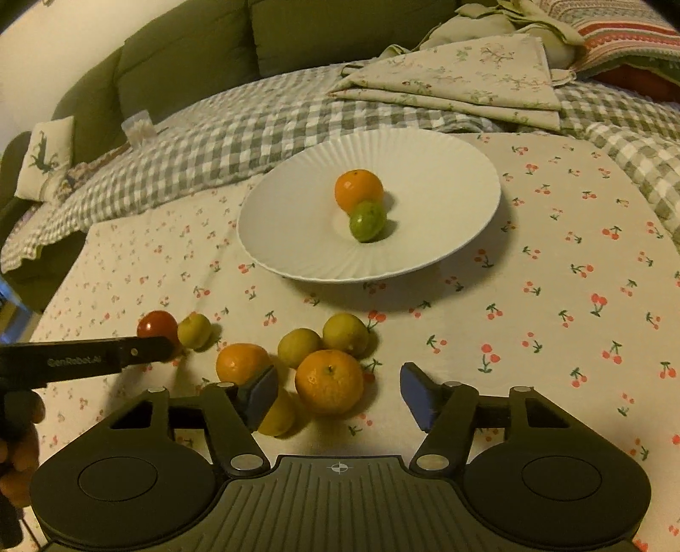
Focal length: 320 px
lens-to-point (254,69) distance ... 74 centimetres.
camera-to-loose orange tangerine seen at (329,381) distance ... 16 centimetres.
nearer to lens (point (289,188) / point (580,221)) ... Point (580,221).
